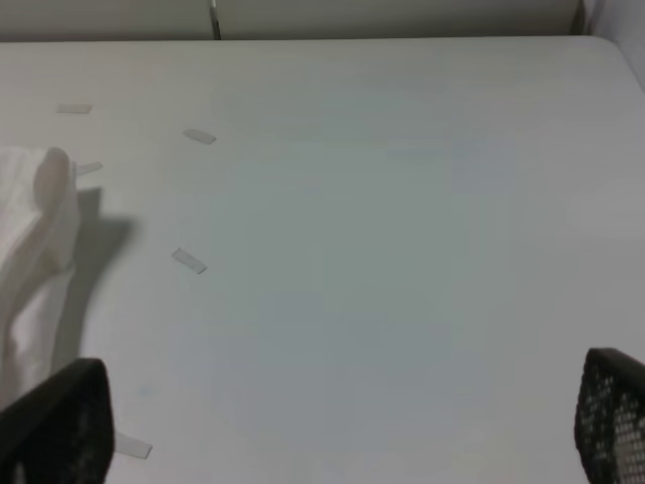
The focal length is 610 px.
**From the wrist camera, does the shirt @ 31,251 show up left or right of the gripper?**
left

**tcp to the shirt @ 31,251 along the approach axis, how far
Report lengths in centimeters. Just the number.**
28.9

